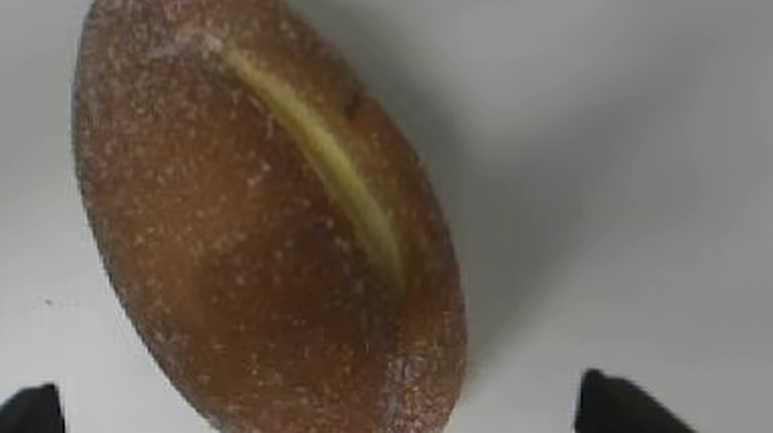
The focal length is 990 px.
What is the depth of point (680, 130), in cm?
23.4
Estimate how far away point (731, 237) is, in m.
0.236
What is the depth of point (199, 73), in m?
0.177
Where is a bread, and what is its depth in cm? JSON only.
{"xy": [251, 237], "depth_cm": 17.1}
